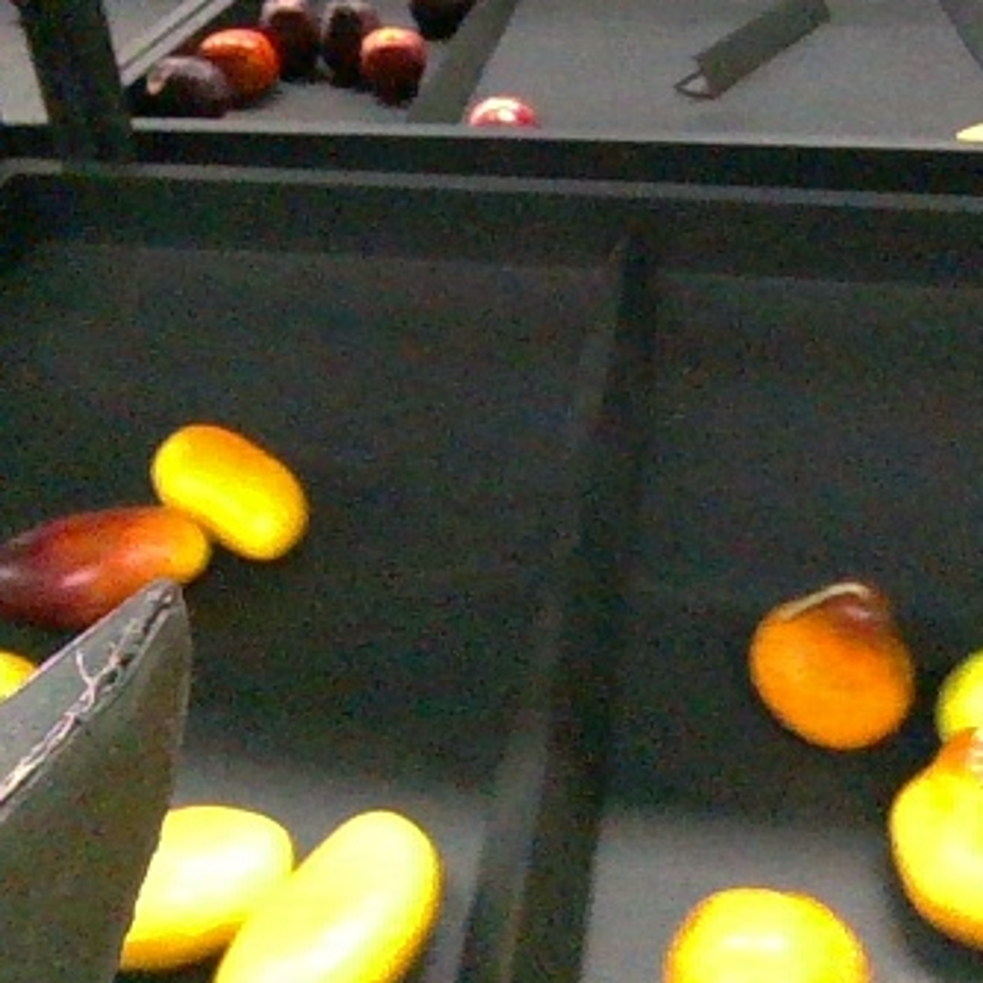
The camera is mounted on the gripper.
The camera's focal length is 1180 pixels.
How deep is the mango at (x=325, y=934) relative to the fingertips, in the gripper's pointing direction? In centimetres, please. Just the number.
20.7
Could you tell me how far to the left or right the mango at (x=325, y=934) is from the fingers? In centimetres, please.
left 10.5
